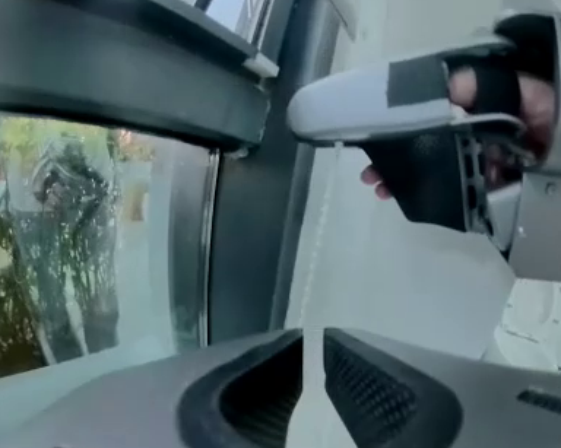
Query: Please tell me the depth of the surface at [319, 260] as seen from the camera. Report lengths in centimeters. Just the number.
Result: 26
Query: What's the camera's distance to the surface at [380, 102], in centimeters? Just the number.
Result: 8
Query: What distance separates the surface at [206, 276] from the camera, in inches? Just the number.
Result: 13
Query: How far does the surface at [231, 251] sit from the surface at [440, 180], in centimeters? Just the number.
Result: 26
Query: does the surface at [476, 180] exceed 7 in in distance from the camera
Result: No
